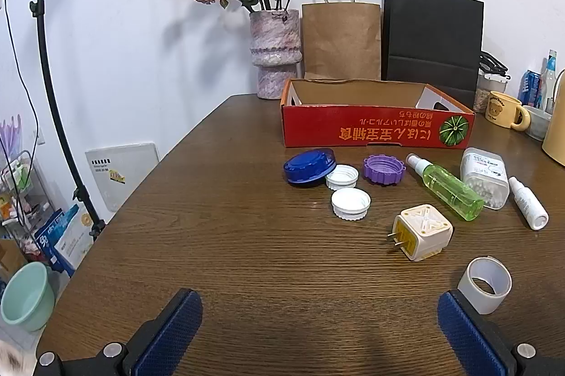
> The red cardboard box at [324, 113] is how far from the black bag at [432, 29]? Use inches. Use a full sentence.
distance from the black bag at [432, 29] to the red cardboard box at [324, 113] is roughly 16.9 in
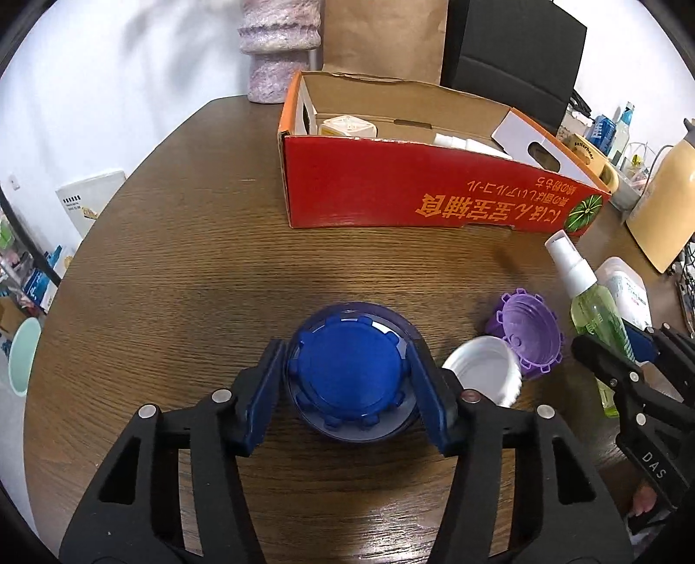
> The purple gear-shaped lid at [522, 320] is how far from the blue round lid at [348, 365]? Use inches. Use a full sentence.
distance from the blue round lid at [348, 365] to the purple gear-shaped lid at [522, 320] is roughly 4.6 in
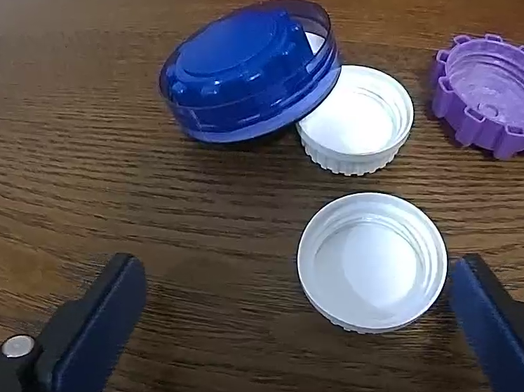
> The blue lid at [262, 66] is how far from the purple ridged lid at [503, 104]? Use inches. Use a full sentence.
distance from the purple ridged lid at [503, 104] to the blue lid at [262, 66] is roughly 3.7 in
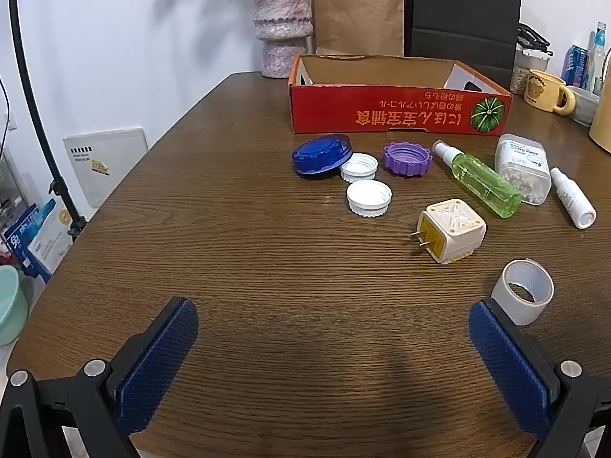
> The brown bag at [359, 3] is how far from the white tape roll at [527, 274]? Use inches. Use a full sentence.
distance from the white tape roll at [527, 274] to the brown bag at [359, 3] is roughly 25.3 in
